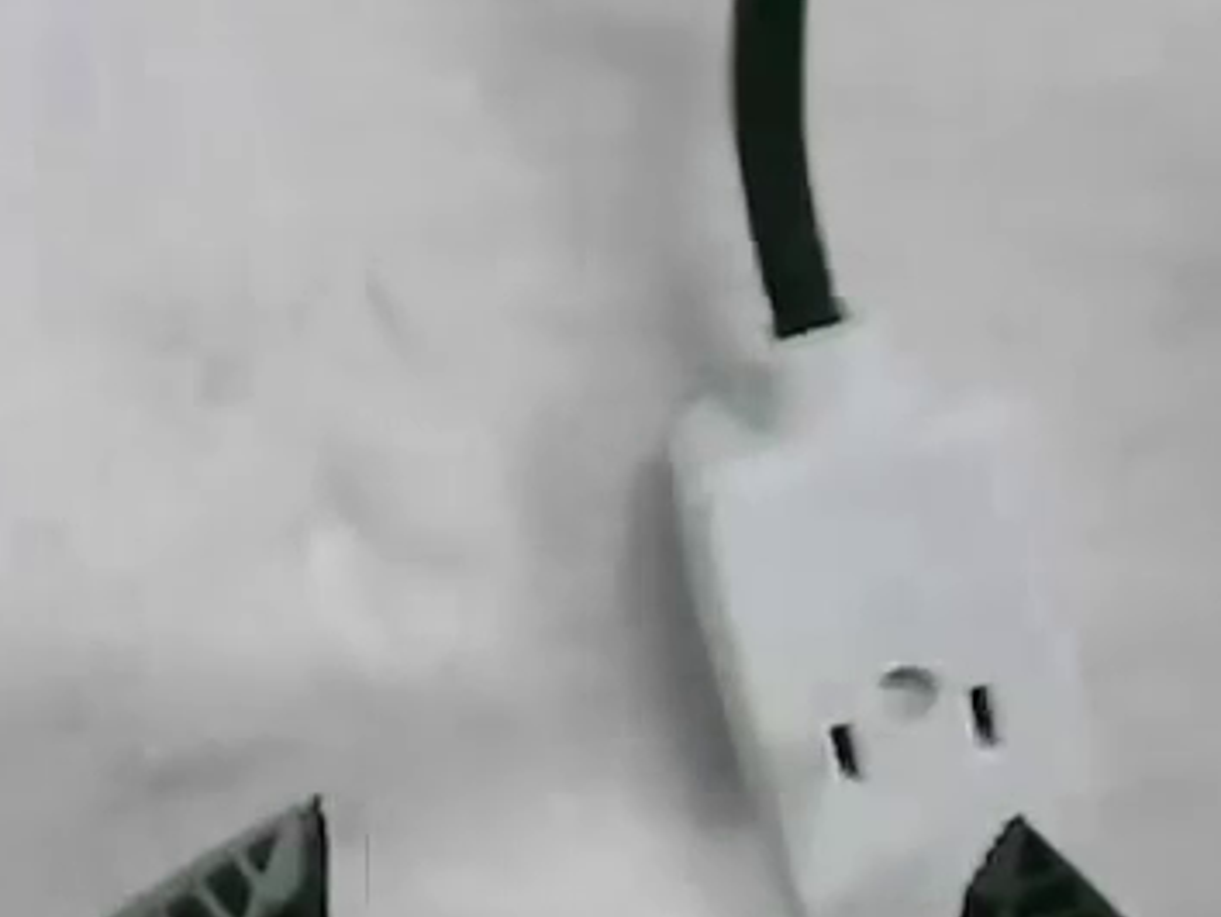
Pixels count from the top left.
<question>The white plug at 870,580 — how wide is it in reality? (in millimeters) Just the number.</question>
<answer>30</answer>
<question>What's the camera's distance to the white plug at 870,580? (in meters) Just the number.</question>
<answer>0.143</answer>
